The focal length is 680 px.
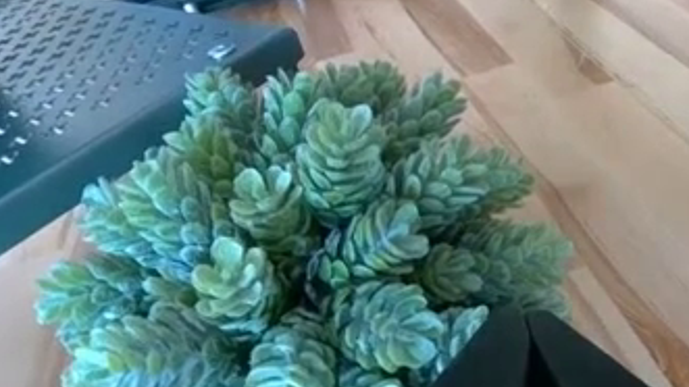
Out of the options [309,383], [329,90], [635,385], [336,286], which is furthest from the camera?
[329,90]

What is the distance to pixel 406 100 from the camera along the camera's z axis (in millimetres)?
204

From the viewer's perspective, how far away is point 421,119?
7.83 inches

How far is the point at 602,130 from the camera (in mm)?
395

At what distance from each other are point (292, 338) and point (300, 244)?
27 mm

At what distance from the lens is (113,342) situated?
14.9 cm

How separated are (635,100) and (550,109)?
5.5 cm

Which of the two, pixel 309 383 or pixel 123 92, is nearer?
pixel 309 383

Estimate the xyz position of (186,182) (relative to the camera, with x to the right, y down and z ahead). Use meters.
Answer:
(-0.037, -0.002, 0.172)

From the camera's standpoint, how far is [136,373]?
148 millimetres

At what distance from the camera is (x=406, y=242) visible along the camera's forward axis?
16.2 cm

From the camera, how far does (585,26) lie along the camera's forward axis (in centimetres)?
51.6

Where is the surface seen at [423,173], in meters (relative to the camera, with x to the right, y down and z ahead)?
(0.020, -0.005, 0.170)

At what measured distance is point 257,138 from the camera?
19.0 cm

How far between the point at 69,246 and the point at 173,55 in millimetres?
244

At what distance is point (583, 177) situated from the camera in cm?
36.3

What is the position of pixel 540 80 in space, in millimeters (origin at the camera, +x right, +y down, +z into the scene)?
(139, -81, 467)

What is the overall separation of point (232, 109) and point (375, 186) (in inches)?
2.33

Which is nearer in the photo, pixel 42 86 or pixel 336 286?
pixel 336 286

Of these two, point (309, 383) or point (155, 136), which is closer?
point (309, 383)

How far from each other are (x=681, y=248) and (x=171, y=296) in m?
0.234

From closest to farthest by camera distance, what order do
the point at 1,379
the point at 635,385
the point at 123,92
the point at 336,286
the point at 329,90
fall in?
the point at 635,385
the point at 336,286
the point at 329,90
the point at 123,92
the point at 1,379

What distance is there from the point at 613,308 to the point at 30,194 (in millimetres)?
225
